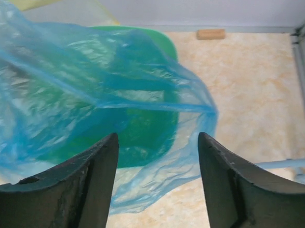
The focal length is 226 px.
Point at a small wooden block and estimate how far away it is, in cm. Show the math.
Location: (211, 34)
Edge pixels: (196, 34), (225, 34)
Apparent size = 225 - 196 = 29 px
Physical size ≈ 8.3 cm
Depth = focal length × physical size / apparent size = 226 × 8.3 / 29 = 64.7 cm
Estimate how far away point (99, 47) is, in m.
0.210
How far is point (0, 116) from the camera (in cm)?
23.3
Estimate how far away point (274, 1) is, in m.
0.584
